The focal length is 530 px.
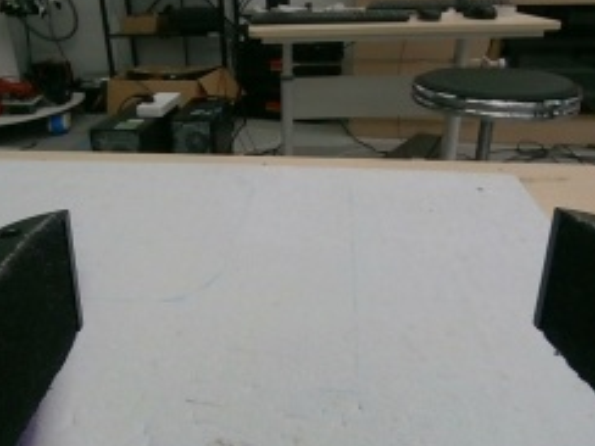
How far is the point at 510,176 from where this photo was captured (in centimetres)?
41.4

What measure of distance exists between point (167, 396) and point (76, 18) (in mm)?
3452

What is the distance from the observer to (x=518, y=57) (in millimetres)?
2357

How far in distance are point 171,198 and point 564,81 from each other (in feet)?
3.167

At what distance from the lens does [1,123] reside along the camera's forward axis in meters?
2.504

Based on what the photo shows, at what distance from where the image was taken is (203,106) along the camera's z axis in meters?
1.862

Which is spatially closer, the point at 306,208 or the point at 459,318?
the point at 459,318

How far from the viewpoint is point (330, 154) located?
2.399m

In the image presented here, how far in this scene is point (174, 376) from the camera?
8.48 inches

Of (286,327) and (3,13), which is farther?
(3,13)

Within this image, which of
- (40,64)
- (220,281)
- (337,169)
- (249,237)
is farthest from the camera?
(40,64)

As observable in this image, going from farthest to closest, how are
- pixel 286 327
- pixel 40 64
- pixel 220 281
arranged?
pixel 40 64 > pixel 220 281 > pixel 286 327

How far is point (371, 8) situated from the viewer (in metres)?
1.693

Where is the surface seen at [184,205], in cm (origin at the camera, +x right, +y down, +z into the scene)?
(-8.0, -1.2, 36.6)

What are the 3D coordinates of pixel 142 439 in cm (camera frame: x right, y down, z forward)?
(-5.6, 7.8, 18.7)

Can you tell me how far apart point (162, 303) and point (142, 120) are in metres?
1.485

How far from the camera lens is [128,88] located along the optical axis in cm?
254.7

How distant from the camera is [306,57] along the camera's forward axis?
258.9 centimetres

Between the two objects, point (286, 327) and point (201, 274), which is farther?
point (201, 274)

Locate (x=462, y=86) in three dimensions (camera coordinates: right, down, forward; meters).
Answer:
(0.317, -0.266, 1.056)

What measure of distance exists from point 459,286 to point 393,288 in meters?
0.034

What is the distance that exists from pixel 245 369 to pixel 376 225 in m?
0.152

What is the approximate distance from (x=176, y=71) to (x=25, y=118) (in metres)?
0.828
